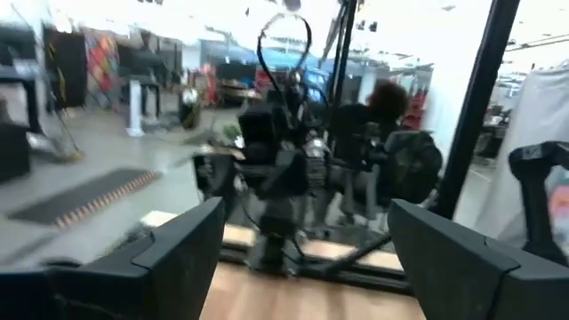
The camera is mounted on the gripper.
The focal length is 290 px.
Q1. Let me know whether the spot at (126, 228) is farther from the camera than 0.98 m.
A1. yep

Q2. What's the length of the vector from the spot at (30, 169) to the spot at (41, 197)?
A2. roughly 0.62 m

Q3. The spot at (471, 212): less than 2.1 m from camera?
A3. nope

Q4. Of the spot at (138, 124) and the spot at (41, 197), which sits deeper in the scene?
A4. the spot at (138, 124)

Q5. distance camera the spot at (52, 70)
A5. roughly 3.64 m

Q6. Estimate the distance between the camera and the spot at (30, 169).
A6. roughly 2.89 m

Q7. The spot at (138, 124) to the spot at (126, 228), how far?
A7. roughly 3.21 m

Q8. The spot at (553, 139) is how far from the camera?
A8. roughly 2.28 m

